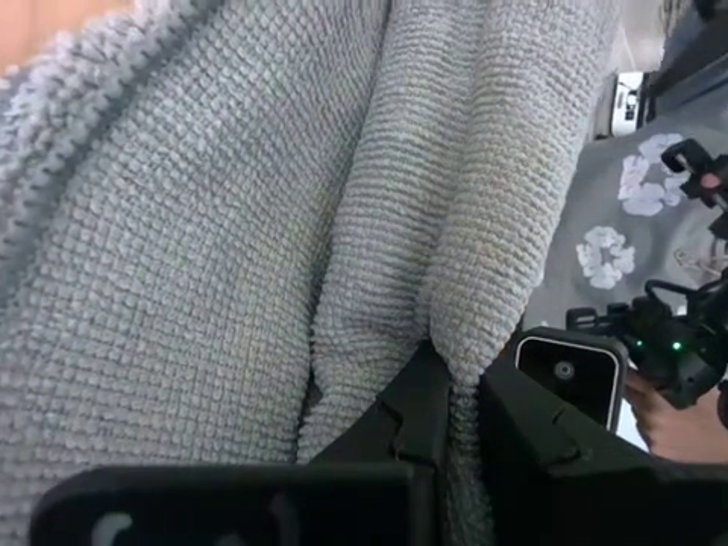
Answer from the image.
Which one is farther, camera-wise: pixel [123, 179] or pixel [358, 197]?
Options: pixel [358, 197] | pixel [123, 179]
pixel [358, 197]
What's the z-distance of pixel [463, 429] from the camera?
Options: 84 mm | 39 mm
84 mm
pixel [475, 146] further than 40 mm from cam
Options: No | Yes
Yes
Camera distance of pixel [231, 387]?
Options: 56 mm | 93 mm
93 mm
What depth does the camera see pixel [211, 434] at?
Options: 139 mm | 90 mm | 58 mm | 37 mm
90 mm
